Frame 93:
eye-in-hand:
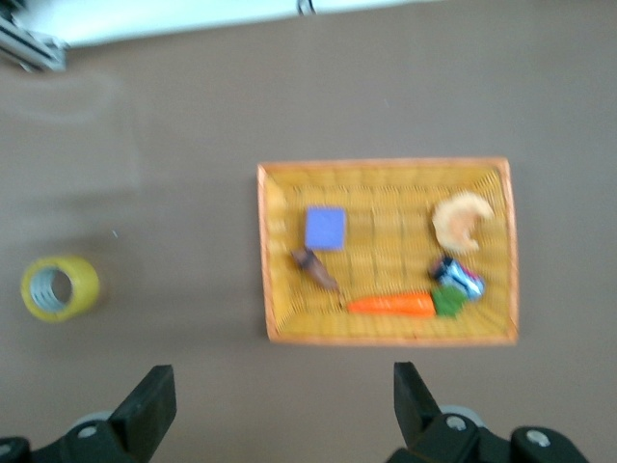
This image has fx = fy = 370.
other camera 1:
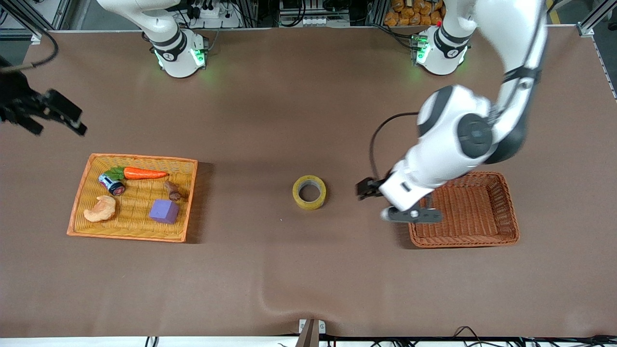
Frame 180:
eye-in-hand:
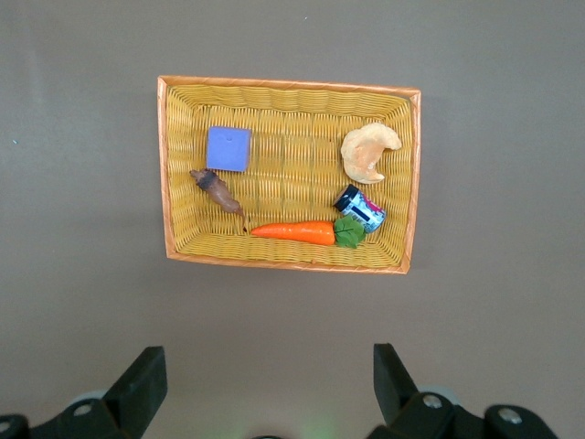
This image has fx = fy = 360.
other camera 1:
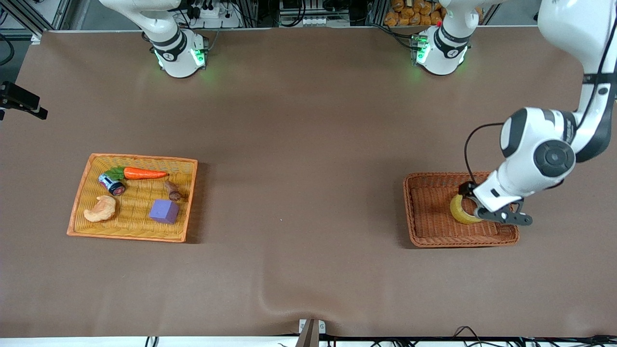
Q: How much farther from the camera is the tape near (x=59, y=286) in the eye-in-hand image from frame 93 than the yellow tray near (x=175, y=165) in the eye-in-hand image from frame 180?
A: 121 millimeters
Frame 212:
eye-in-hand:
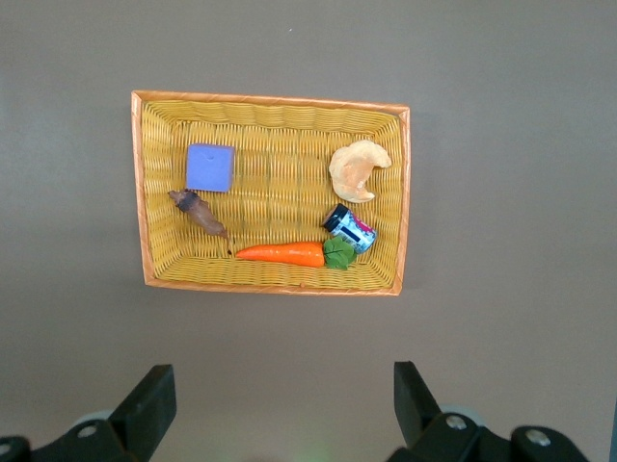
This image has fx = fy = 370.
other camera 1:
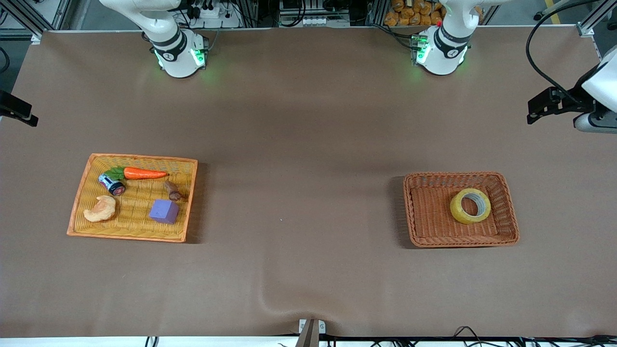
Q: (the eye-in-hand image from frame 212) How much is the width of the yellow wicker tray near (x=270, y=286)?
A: about 394 millimeters
